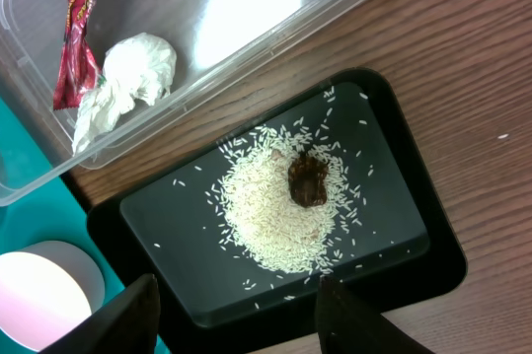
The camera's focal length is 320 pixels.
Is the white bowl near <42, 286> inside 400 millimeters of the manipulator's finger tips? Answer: Yes.
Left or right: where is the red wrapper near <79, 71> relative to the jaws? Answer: left
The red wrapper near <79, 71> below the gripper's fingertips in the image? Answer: No.
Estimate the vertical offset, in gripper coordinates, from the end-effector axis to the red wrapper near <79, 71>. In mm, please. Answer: Up: 41 millimeters.
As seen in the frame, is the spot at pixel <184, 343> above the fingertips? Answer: No.
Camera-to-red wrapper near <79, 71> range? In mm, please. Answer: About 252 millimeters.
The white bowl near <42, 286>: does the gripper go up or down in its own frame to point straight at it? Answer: Down.
